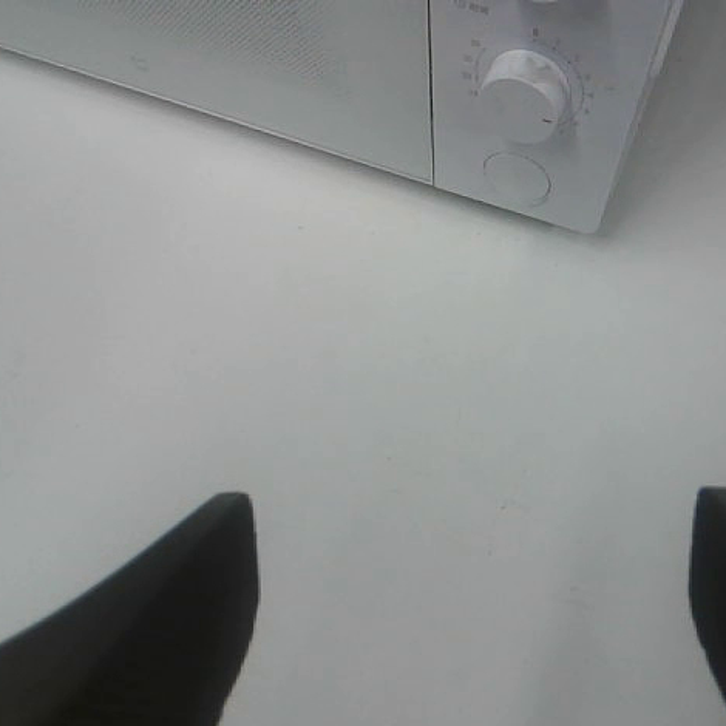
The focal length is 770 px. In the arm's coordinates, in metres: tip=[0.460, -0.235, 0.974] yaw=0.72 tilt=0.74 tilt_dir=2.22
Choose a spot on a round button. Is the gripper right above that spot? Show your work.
Round button: at (518, 181)
Going straight down, the gripper lands at: (423, 612)
Error right in the image: about 0.043 m
Error up in the image: about 0.203 m
Image right, in the arm's axes = (cos(yaw), sin(yaw)) = (cos(0.72), sin(0.72)) = (0.752, 0.659)
Image up, in the arm's axes = (-sin(yaw), cos(yaw)) = (-0.659, 0.752)
Move = error right * image right + error up * image up = 0.043 * (0.752, 0.659) + 0.203 * (-0.659, 0.752) = (-0.101, 0.181) m
New position = tip + move = (0.460, -0.235) + (-0.101, 0.181) = (0.359, -0.054) m
Length of the move = sqrt((-0.101)^2 + 0.181^2) = 0.207 m
Lined up (within 0.02 m)? 0.207 >= 0.02, so no
